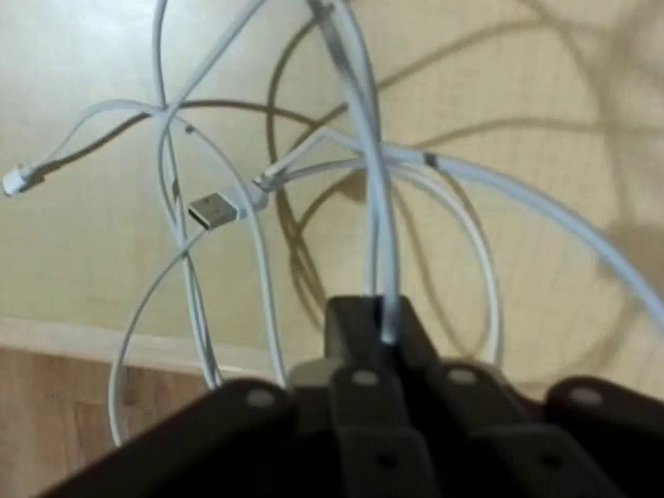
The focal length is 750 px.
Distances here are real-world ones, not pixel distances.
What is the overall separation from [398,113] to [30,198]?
6.99 inches

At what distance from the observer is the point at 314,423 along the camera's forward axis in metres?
0.122

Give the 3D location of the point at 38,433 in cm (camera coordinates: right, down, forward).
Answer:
(-53.1, 33.5, 130.1)

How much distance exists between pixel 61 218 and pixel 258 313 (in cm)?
10.5

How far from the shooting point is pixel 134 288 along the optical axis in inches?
13.90

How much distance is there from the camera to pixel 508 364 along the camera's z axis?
332 millimetres

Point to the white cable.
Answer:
(377, 152)

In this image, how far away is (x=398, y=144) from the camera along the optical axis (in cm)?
31.4

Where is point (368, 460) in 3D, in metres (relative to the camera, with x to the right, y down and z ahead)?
(0.005, 0.028, 0.098)

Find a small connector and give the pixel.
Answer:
(17, 180)

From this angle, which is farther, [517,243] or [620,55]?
[517,243]

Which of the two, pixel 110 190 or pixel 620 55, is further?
pixel 110 190

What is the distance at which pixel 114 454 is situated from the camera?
10.3 cm

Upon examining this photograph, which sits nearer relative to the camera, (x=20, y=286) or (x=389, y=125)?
(x=389, y=125)

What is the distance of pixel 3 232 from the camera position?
0.356 meters

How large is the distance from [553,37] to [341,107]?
8.4 cm

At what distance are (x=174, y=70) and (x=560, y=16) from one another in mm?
154

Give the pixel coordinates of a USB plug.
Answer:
(213,209)

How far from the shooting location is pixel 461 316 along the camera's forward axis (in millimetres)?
330

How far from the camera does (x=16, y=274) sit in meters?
0.361
